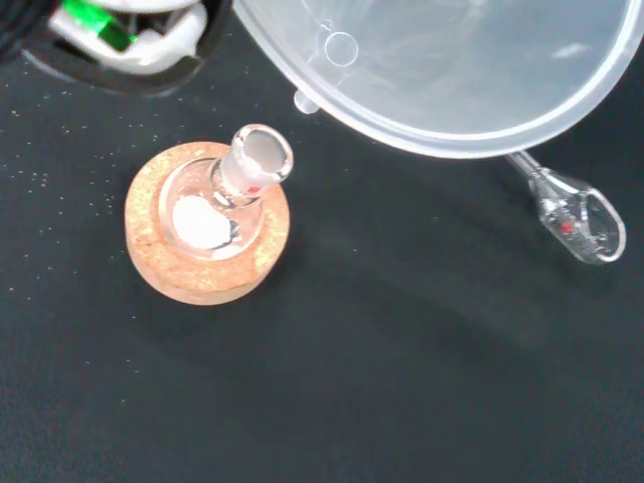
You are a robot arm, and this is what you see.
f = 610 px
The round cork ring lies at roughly 283 mm from the camera.
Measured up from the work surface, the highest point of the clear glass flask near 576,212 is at 19 mm.
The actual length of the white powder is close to 28 mm.
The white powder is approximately 19 mm in width.
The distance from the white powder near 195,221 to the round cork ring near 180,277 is 26 mm.
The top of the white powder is 47 mm above the work surface.
